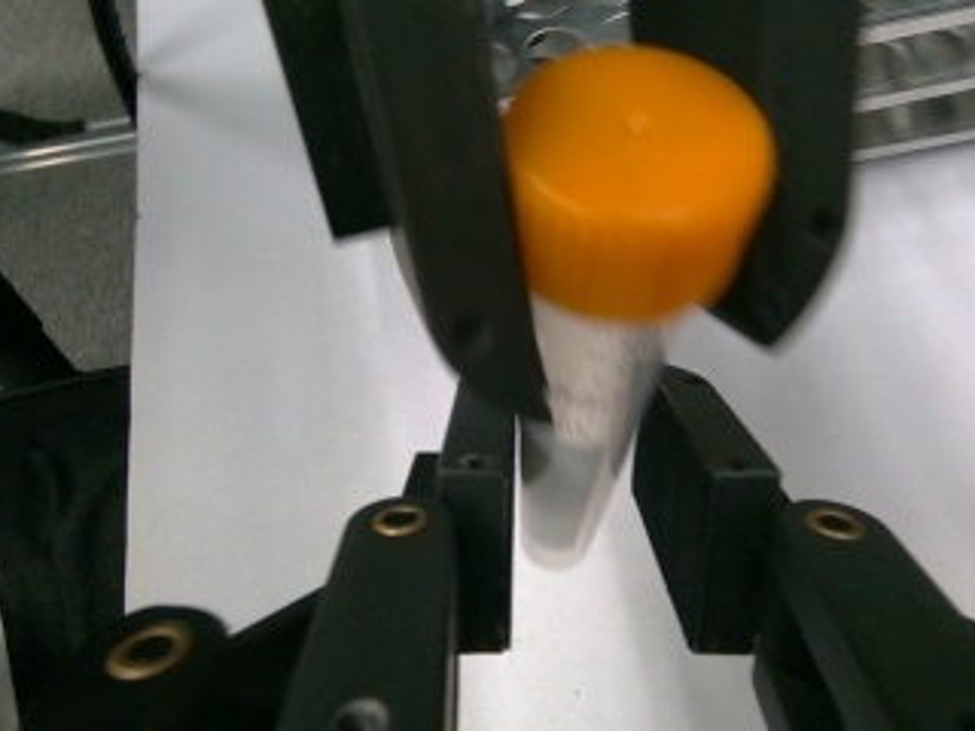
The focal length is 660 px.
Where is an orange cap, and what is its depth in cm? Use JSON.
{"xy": [638, 138], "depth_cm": 5.0}
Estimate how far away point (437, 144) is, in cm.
4.7
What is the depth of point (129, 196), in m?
1.14
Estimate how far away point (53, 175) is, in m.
1.17
